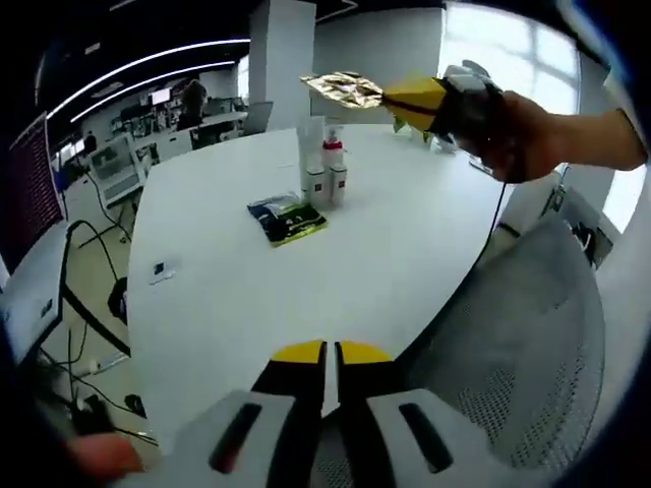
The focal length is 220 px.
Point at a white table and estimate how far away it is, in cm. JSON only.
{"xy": [387, 254], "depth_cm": 35.1}
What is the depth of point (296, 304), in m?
0.272
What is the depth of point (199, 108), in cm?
182.5
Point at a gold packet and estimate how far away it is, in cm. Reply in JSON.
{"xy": [344, 88], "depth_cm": 12.0}
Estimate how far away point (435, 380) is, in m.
0.187
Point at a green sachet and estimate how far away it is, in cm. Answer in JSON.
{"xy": [288, 217], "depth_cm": 41.1}
